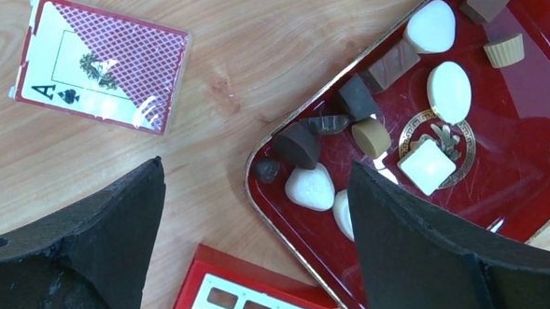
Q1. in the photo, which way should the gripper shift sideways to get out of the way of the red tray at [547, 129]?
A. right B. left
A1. B

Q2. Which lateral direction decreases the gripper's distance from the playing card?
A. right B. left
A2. B

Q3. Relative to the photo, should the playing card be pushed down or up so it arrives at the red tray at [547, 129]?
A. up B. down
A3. B

